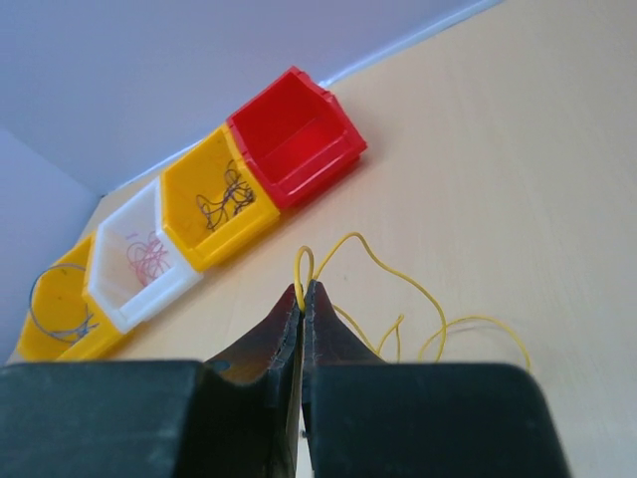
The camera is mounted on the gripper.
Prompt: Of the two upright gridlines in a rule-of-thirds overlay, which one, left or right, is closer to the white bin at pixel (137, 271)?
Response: left

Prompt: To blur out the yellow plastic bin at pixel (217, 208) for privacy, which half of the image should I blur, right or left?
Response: left

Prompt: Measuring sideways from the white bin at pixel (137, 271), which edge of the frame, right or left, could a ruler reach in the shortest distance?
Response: left

